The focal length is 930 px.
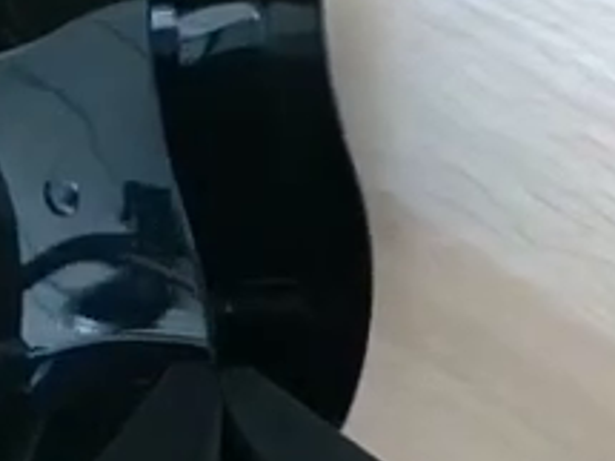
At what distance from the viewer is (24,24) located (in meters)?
0.138

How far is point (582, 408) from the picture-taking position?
164 mm

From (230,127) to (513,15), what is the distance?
0.175ft

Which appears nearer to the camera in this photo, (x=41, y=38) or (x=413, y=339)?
(x=41, y=38)

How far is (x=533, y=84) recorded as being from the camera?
16.2 cm

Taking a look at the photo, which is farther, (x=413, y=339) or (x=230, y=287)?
(x=413, y=339)

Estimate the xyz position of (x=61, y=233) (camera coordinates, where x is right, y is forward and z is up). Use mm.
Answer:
(-38, 140, 0)

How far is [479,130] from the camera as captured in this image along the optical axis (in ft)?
0.540

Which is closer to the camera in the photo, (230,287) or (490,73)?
(230,287)

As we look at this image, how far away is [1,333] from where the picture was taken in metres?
0.140

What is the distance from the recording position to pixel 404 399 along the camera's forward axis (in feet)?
0.558

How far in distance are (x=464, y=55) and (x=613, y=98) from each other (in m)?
0.024

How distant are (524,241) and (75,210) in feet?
0.244

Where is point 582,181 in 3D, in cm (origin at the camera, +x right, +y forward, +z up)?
(4.3, 16.2, 0.8)

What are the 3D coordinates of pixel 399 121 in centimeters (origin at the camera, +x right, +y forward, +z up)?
(1.5, 16.7, 1.9)

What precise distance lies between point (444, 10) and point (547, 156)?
0.029m

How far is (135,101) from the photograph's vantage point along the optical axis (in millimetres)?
140

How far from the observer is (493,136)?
0.164 metres

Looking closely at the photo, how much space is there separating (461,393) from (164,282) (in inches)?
2.33

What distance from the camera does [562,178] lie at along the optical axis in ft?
0.533
